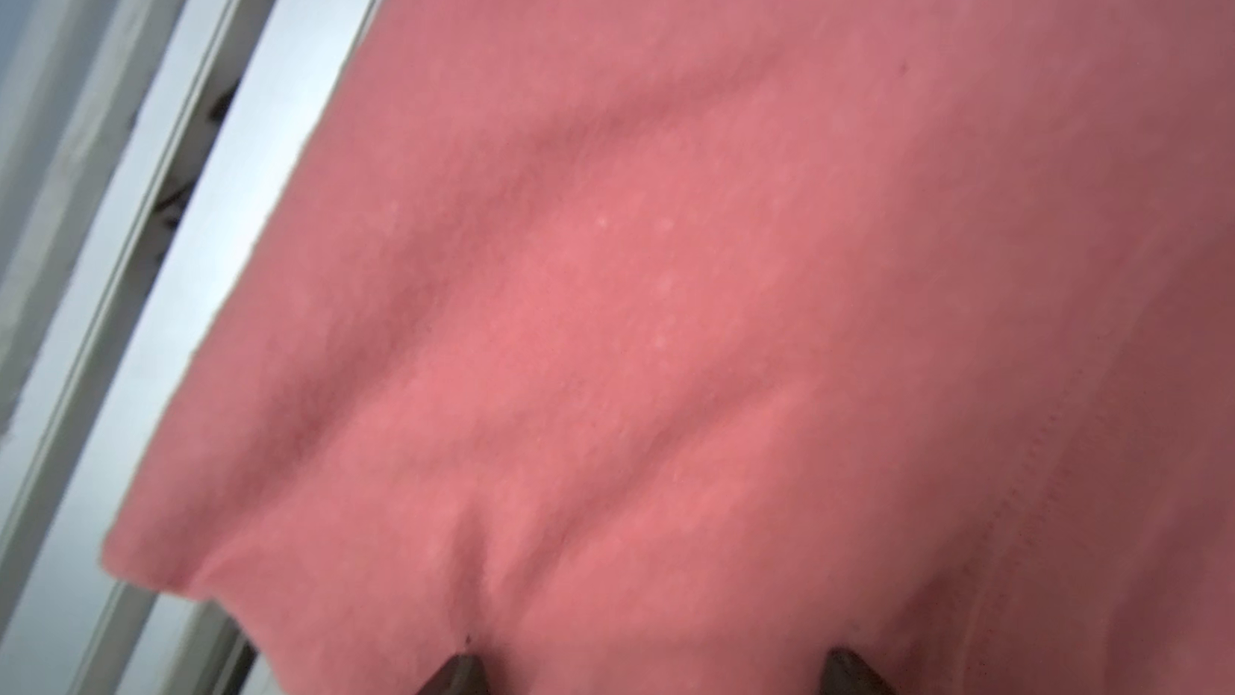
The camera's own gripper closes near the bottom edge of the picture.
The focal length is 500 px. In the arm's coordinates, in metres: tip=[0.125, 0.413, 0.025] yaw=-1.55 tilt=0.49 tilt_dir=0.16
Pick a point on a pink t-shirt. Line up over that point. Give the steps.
Pink t-shirt: at (797, 301)
Spot straight below the gripper: (659, 679)
Gap right in the picture: about 0.024 m
Gap up in the picture: about 0.066 m
Picture right, in the arm's axes = (cos(yaw), sin(yaw)) = (cos(-1.55), sin(-1.55)) = (0.021, -1.000)
Picture up, in the arm's axes = (-sin(yaw), cos(yaw)) = (1.000, 0.021)
Move = gap right * picture right + gap up * picture up = 0.024 * (0.021, -1.000) + 0.066 * (1.000, 0.021) = (0.067, -0.023) m
Goal = tip + move = (0.125, 0.413) + (0.067, -0.023) = (0.192, 0.390) m
Length of the move = sqrt(0.067^2 + (-0.023)^2) = 0.071 m
Lined up to begin with (within 0.02 m)? 0.071 >= 0.02, so no
